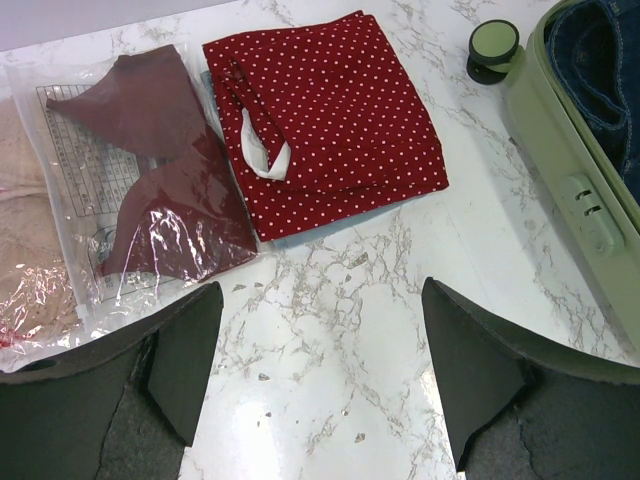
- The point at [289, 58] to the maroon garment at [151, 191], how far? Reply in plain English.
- The distance of the point at [289, 58] from the maroon garment at [151, 191] is about 205 millimetres.
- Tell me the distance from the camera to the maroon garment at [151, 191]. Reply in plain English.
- In this image, the depth of the maroon garment at [151, 191] is roughly 399 millimetres.
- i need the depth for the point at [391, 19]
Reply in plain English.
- The camera sees the point at [391, 19] at a depth of 526 millimetres.
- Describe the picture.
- Two dark gripper fingers reach over a white marble-patterned surface with a folded red polka-dot cloth, clothing in clear plastic bags, and a green suitcase holding dark blue fabric.
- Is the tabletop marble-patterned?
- Yes, white with gray marbling.
